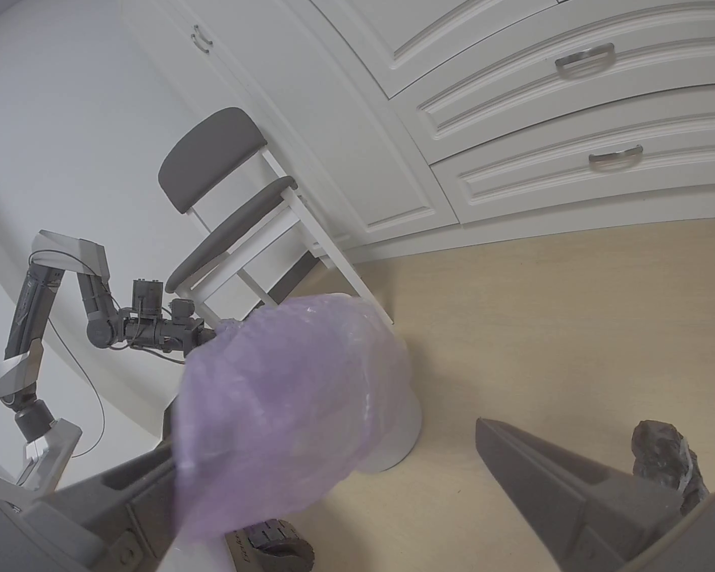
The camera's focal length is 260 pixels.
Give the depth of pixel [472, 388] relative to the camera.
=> 15.9 in
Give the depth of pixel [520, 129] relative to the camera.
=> 16.4 in
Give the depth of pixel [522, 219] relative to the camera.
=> 22.2 in
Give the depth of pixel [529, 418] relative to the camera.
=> 12.0 in
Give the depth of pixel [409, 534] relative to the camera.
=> 10.4 in
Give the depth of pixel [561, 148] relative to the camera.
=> 15.5 in
